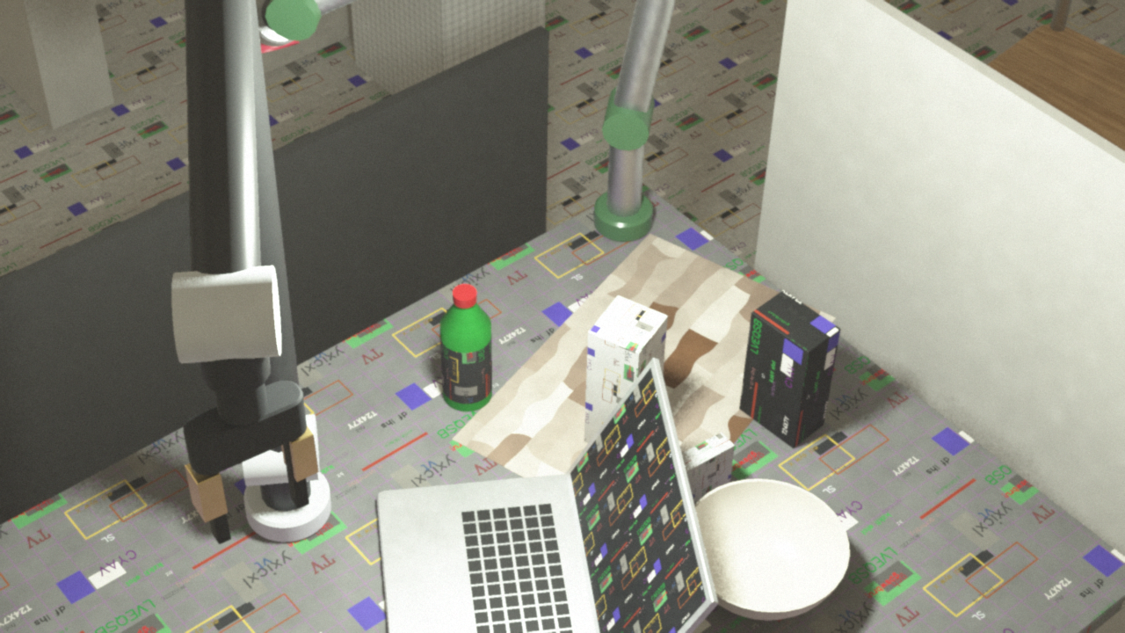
the box near (788, 368) camera range ... 2.26m.
range to the bowl near (771, 548) ... 2.22m.
pixel (774, 553) range from camera ... 2.22m.
the bottle near (466, 352) depth estimate ... 2.30m.
